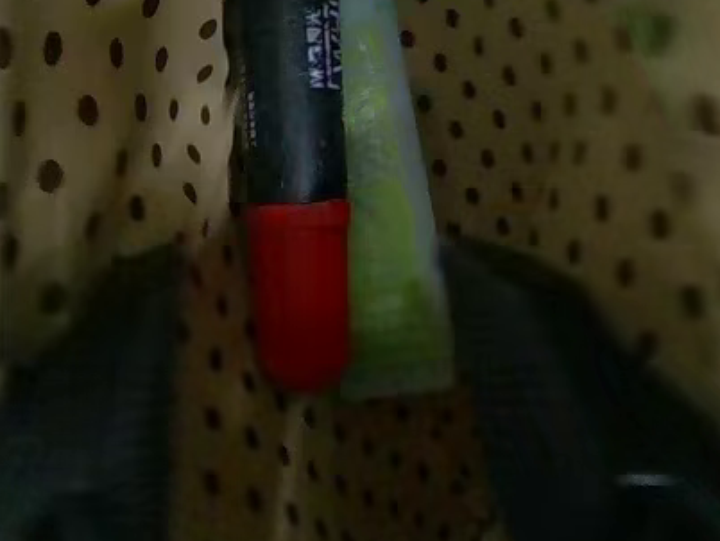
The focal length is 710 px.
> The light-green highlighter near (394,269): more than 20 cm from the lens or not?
no
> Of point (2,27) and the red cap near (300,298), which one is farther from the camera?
The red cap near (300,298), it's more distant.
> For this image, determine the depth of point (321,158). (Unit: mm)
Approximately 117 mm.
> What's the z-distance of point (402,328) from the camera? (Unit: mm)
It's about 124 mm away.
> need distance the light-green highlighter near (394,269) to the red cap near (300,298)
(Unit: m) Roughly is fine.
About 0.02 m, straight-line.
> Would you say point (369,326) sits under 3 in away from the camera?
no
